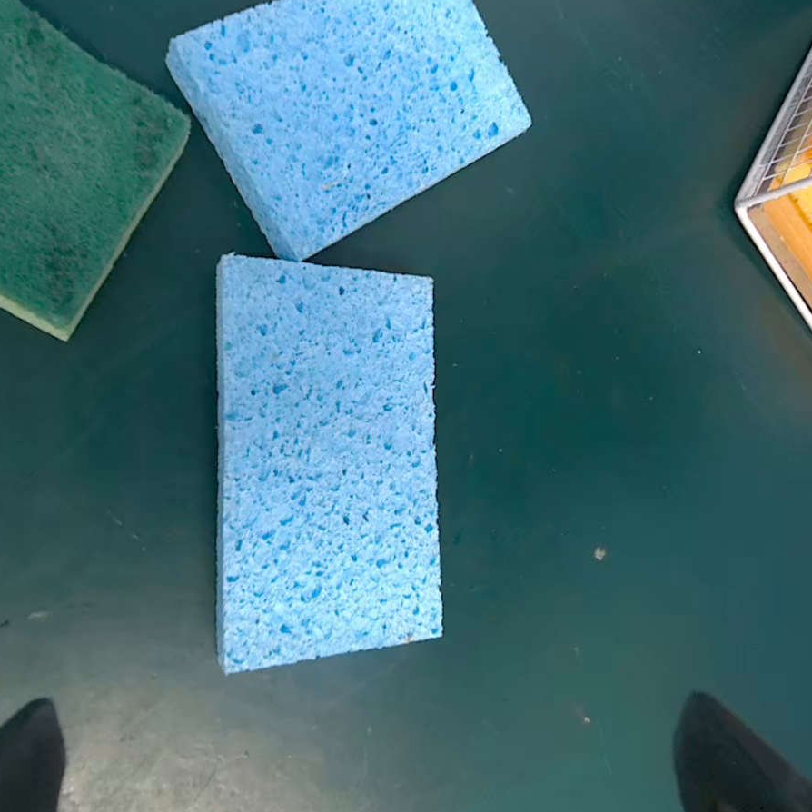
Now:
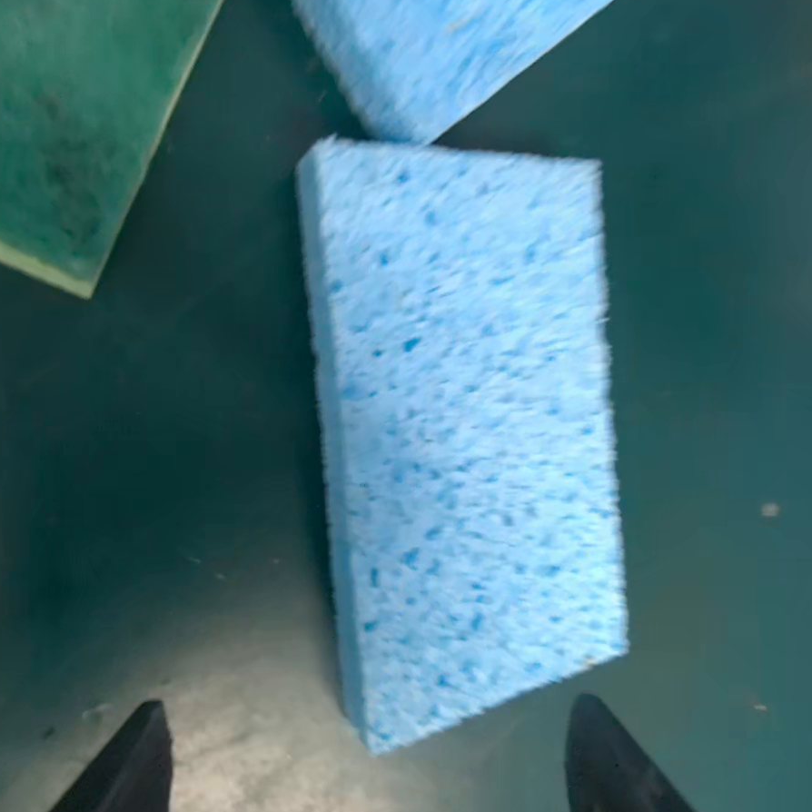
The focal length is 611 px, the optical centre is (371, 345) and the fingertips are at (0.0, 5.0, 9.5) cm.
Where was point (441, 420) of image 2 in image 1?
[298, 442]
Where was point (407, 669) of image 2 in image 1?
[258, 615]
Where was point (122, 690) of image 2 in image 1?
[60, 603]
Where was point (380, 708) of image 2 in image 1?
[234, 639]
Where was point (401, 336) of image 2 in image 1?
[272, 382]
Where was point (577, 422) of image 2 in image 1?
[407, 457]
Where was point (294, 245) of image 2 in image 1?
[211, 319]
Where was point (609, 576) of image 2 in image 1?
[429, 574]
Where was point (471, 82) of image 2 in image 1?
[337, 221]
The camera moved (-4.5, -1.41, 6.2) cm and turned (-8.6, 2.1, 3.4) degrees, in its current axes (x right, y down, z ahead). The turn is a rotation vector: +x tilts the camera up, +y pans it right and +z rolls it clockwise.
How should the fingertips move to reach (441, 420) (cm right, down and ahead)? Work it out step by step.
Same point in image 1: (298, 442)
Lens distortion: small
With the camera's turn undone = (298, 442) rotated by (8.6, -2.1, -3.4) degrees = (279, 355)
Shift in x = 279 − 441 = -162 px
Pixels from centre = 279 − 371 = -92 px
Depth = (focal length × move right − pixels from centre × move ahead) ÷ shift = (611 × (-4.5) − (-92) × 6.2) ÷ (-162) = (-2749.5 − (-570.4)) ÷ (-162) = -2179.1 ÷ (-162) = 13.5 cm
Right of the camera = (x − centre x) × depth ÷ focal length = (441 − 371) × 13.5 ÷ 611 = 1.5 cm
Down from the camera = (y − centre y) × depth ÷ focal length = (420 − 345) × 13.5 ÷ 611 = 1.7 cm
Offset = (right, down, depth) − fingertips = (1.5, 1.7, 13.5) − (0.0, 5.0, 9.5) = (1.5, -3.3, 4.0) cm
Between the fingers? no
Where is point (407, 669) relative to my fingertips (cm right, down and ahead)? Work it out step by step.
Same point in image 1: (258, 615)
Lens distortion: small
With the camera's turn undone = (258, 615) rotated by (8.6, -2.1, -3.4) degrees = (254, 519)
Shift in x = 254 − 407 = -153 px
Pixels from centre = 254 − 371 = -117 px
Depth = (focal length × move right − pixels from centre × move ahead) ÷ shift = (611 × (-4.5) − (-117) × 6.2) ÷ (-153) = (-2749.5 − (-725.4)) ÷ (-153) = -2024.1 ÷ (-153) = 13.2 cm
Right of the camera ≈ 0.8 cm
Down from the camera ≈ 6.5 cm
Offset = (right, down, depth) − fingertips = (0.8, 6.5, 13.2) − (0.0, 5.0, 9.5) = (0.8, 1.5, 3.7) cm
Between the fingers? no
